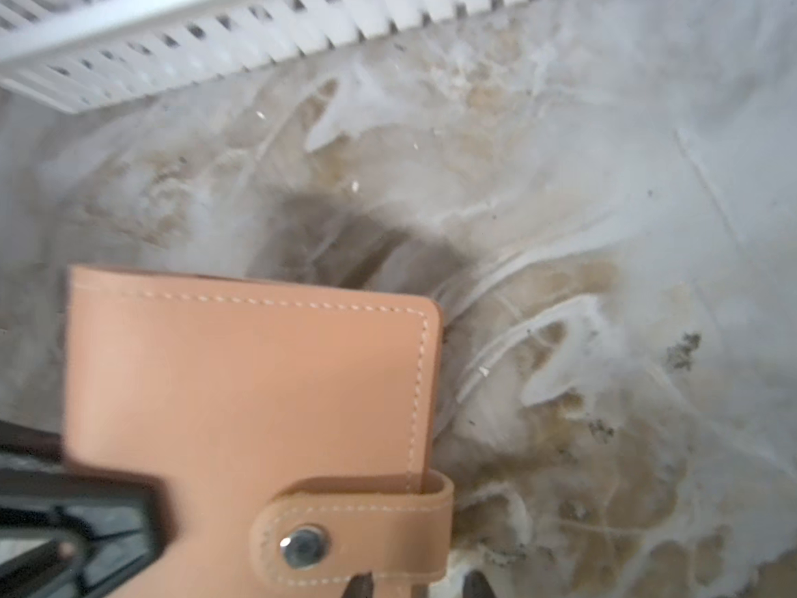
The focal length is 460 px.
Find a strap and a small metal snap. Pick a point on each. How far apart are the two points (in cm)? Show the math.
Strap: at (388, 533), depth: about 10.3 cm
Small metal snap: at (302, 547), depth: about 9.8 cm
Offset across the image: about 1.8 cm
Depth offset = 10.3 - 9.8 = 0.5 cm
Distance = sqrt(offset across the image^2 + depth offset^2) = sqrt(1.8^2 + 0.5^2) = 1.9 cm
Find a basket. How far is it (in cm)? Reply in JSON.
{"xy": [88, 20], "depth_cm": 11.1}
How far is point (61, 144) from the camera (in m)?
0.166
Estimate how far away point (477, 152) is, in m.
0.124
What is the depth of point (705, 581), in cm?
10.5
